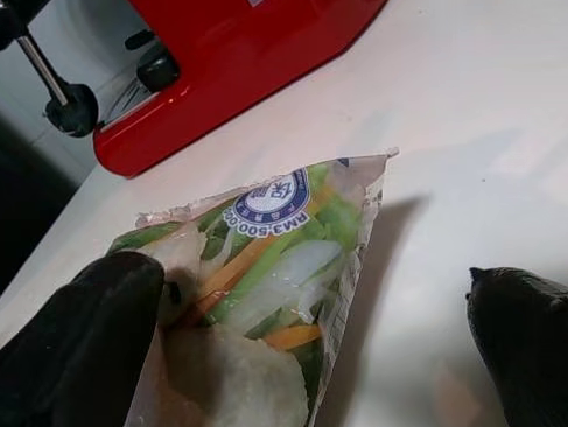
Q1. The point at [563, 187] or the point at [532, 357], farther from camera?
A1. point at [563, 187]

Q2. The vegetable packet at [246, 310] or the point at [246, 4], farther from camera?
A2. point at [246, 4]

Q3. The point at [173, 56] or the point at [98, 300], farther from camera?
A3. point at [173, 56]

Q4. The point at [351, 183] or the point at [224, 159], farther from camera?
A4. point at [224, 159]

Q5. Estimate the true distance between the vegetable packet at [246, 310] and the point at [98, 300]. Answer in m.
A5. 0.035

